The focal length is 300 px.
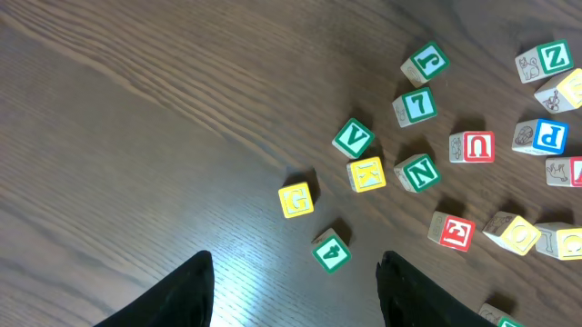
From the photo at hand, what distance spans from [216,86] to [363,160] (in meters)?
0.180

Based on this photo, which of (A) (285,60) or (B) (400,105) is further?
(A) (285,60)

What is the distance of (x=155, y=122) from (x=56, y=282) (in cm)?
21.7

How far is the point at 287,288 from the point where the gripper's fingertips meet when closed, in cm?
25.1

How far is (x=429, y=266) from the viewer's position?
31.8 cm

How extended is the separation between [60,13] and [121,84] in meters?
0.113

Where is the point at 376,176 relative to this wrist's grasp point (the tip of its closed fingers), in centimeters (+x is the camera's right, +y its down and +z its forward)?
(8.4, -2.1, 19.7)

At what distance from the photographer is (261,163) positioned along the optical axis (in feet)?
1.075

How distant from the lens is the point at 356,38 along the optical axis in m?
0.326

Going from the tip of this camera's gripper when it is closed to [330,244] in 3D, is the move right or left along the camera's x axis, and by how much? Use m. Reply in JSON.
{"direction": "right", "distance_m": 0.038}

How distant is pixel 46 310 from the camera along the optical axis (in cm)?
33.5

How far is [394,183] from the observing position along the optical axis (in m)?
0.321

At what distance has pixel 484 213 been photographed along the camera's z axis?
31.6 centimetres

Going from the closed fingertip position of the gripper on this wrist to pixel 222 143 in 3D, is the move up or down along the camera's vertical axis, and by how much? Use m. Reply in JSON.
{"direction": "up", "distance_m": 0.057}

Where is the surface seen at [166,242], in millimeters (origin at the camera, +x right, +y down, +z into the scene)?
(-142, 88, 331)

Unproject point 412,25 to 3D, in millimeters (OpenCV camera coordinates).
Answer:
(132, -152, 324)

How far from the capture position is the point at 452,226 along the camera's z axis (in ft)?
0.947

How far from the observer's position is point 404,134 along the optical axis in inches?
12.66

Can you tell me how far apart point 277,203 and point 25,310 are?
0.315 metres

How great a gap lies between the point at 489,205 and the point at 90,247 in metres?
0.447

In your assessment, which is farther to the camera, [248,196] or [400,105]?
[248,196]

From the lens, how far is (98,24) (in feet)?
1.112

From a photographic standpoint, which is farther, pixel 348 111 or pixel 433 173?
pixel 348 111

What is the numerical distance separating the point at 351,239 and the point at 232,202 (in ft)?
0.450

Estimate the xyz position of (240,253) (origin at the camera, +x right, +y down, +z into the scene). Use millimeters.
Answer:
(-58, 100, 327)
